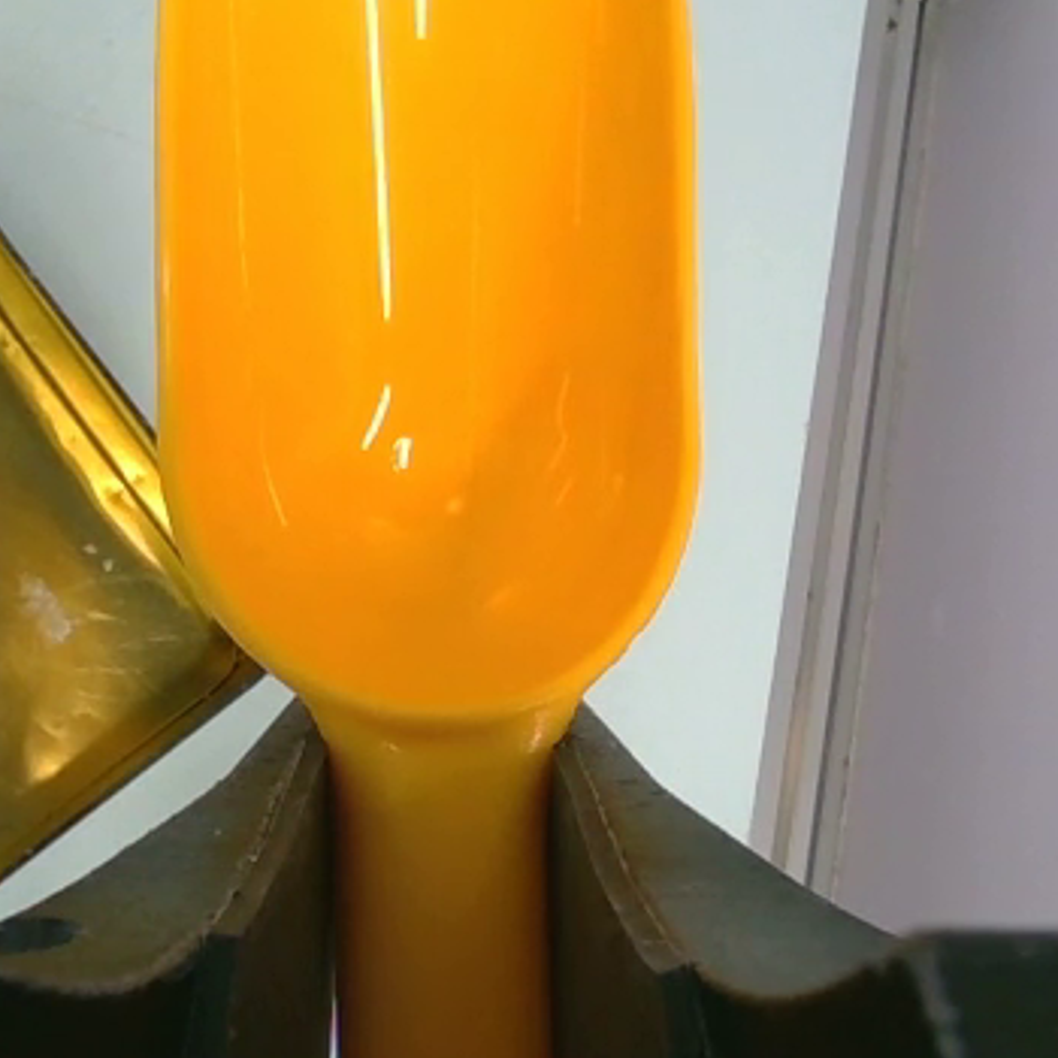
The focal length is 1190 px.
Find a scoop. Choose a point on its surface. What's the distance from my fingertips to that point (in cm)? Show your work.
Where the fingertips would meet: pixel (442, 714), depth ~ 14.9 cm
Scoop: pixel (427, 80), depth ~ 11.7 cm
Ahead = object depth - fingertip depth = 11.7 - 14.9 = -3.2 cm
Right of the fingertips ~ -0.1 cm
Down from the fingertips ~ -6.7 cm
Straight-line distance = sqrt(ahead**2 + right**2 + down**2) = sqrt((-3.2)**2 + (-0.1)**2 + (-6.7)**2) = 7.4 cm
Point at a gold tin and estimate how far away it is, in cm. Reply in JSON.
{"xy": [58, 660], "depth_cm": 35.0}
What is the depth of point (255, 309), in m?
0.117
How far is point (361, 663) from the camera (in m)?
0.111
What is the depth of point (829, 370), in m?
0.530
